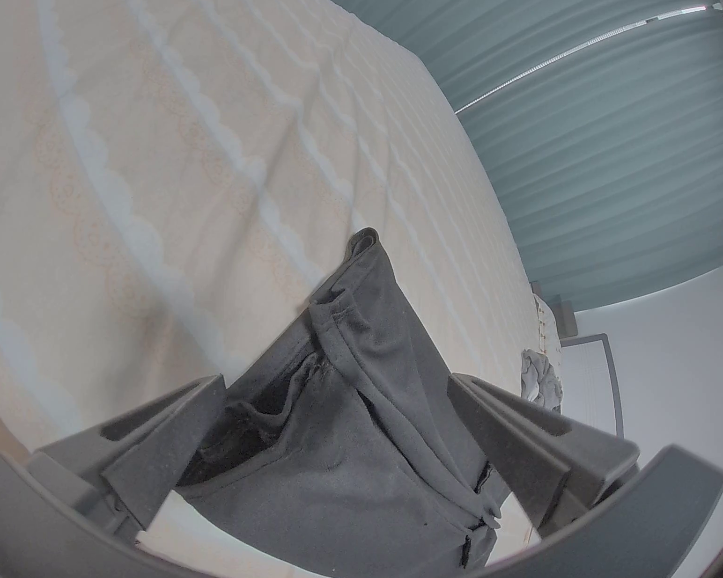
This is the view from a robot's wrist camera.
<question>Give me the range from the camera to the spot at pixel 422,52. Report lengths in cm. Format: JSON</question>
<answer>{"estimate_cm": 107.5}</answer>
<question>What depth would a depth sensor at the camera report for the spot at pixel 541,292 (cm)? Format: JSON</question>
<answer>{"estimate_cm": 168.9}</answer>
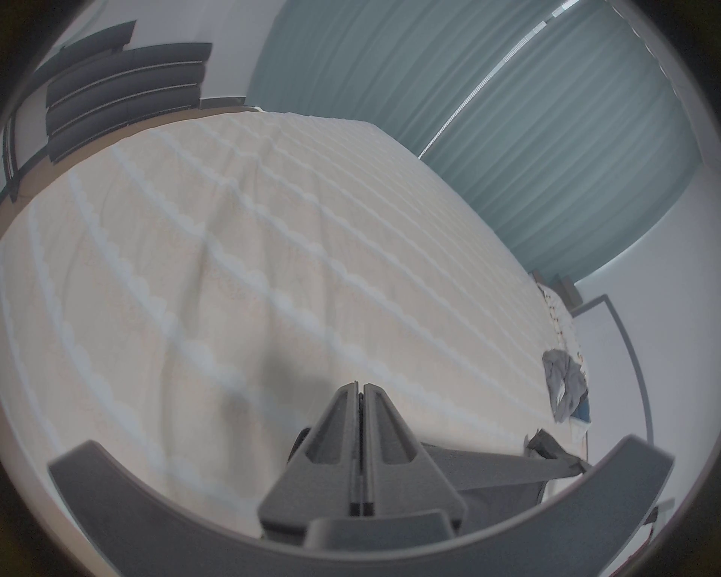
<question>Give me the range from the camera to the spot at pixel 536,319. Report lengths in cm. Format: JSON</question>
<answer>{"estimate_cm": 62.7}</answer>
<question>What depth would a depth sensor at the camera report for the spot at pixel 253,337 (cm)? Format: JSON</question>
<answer>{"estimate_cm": 13.9}</answer>
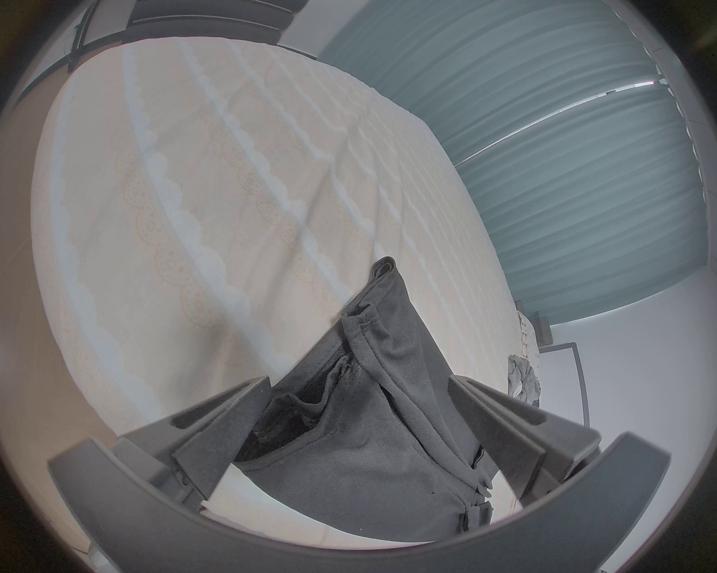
<question>Give me the range from the camera to the spot at pixel 320,447. Report lengths in cm. Format: JSON</question>
<answer>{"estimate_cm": 10.1}</answer>
<question>What depth would a depth sensor at the camera report for the spot at pixel 406,433 (cm)? Format: JSON</question>
<answer>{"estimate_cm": 14.9}</answer>
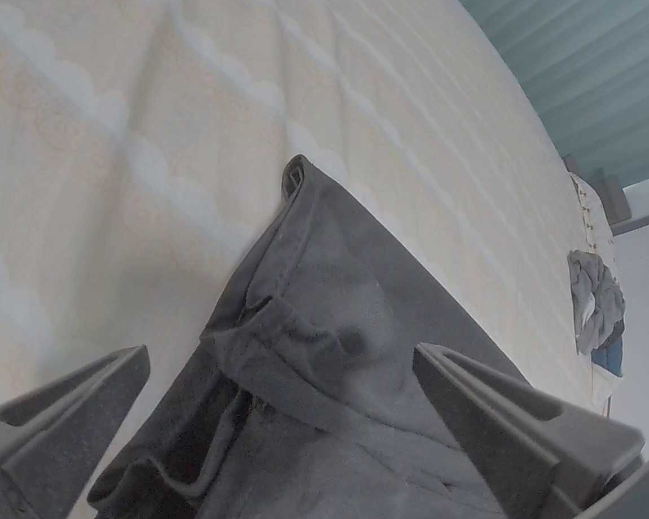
<question>Give me the range from the camera to the spot at pixel 143,16. Report lengths in cm. Format: JSON</question>
<answer>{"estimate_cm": 10.2}</answer>
<question>What depth would a depth sensor at the camera report for the spot at pixel 160,170 (cm)? Format: JSON</question>
<answer>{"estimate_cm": 10.6}</answer>
